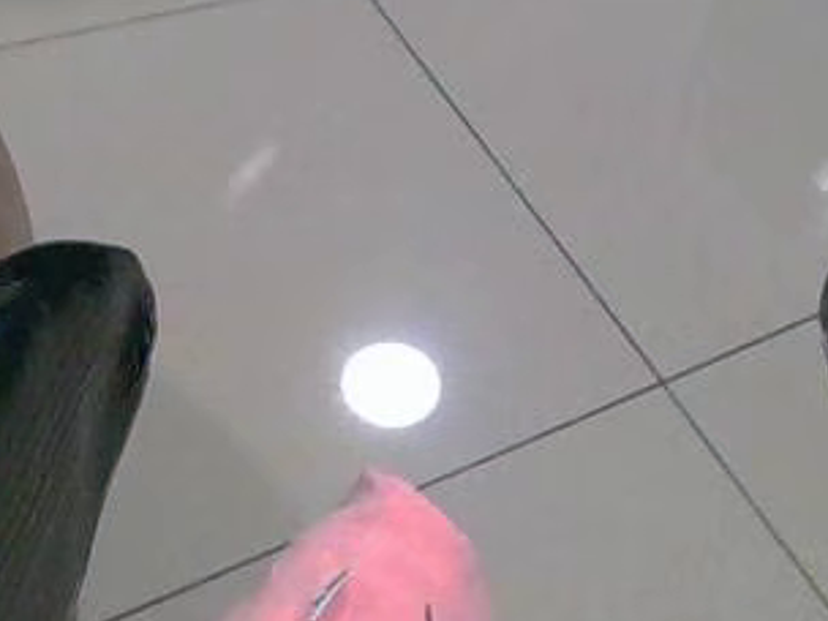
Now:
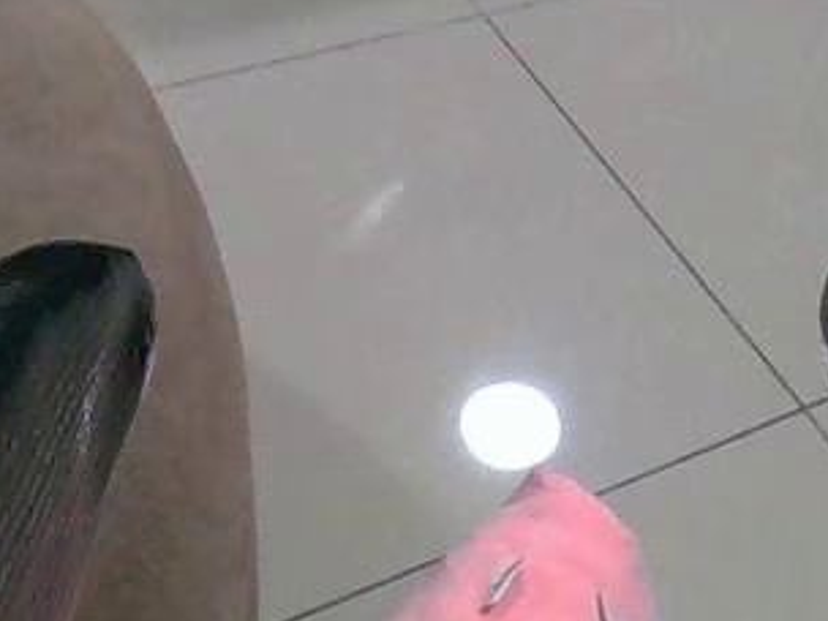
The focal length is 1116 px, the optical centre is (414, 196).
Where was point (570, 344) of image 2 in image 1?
[432, 318]
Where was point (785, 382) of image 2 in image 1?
[646, 357]
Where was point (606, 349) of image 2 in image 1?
[467, 324]
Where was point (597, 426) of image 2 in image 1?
[457, 402]
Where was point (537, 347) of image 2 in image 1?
[398, 321]
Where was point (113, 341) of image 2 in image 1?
on the gripper
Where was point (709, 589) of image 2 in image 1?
[563, 567]
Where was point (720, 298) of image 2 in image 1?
[584, 271]
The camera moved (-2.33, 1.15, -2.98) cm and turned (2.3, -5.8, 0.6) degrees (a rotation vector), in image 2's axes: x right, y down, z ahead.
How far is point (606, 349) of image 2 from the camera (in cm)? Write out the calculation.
In image 1: (467, 324)
Lens distortion: small
Corrected for the turn = (467, 324) rotated by (-2.3, 5.8, -0.6) degrees = (583, 370)
Parallax in x = 583 - 606 = -23 px
Pixels from centre = 583 - 414 = 169 px
Depth = (focal length × move right - pixels from centre × move ahead) / parallax = (1116 × (-2.33) - 169 × (-2.98)) / (-23) = (-2600.28 - (-503.62)) / (-23) = -2096.66 / (-23) = 91.2 cm
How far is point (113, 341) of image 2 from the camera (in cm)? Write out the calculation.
In image 1: it moves with the camera, so can't triangulate
Depth by eye ≈ 9.3 cm
